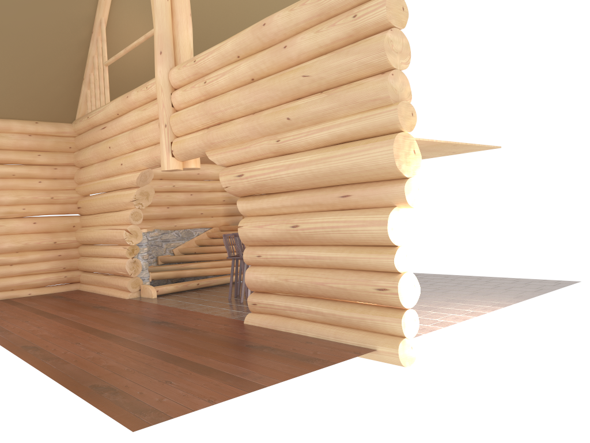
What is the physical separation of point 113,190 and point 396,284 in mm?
8468

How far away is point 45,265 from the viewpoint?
42.7 ft

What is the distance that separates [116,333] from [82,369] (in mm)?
1866

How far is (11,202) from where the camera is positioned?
1251 cm

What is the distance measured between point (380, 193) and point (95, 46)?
31.6 feet

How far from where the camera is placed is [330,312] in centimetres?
653

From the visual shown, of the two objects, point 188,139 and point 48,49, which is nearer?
point 188,139

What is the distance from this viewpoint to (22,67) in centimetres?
1198

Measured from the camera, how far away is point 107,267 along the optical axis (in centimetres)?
1200

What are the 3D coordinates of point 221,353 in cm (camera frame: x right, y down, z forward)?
(-88, 158, 611)

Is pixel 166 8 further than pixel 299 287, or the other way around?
pixel 166 8

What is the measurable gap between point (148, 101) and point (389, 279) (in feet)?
22.6

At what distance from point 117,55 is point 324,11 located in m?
6.74

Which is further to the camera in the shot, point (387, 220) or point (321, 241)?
point (321, 241)

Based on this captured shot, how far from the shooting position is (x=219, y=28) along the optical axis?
1419 cm

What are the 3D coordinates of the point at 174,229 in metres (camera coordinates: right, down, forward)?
(-3.16, 0.22, 13.46)

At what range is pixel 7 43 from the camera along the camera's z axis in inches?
453

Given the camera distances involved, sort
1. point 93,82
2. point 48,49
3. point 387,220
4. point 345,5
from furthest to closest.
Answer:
1. point 93,82
2. point 48,49
3. point 345,5
4. point 387,220

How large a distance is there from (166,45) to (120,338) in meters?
5.43

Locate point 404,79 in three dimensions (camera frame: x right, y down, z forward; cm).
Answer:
(126, -164, 591)

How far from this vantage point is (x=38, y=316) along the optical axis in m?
9.61

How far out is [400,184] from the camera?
18.8 feet

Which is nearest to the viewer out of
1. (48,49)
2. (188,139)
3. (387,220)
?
(387,220)
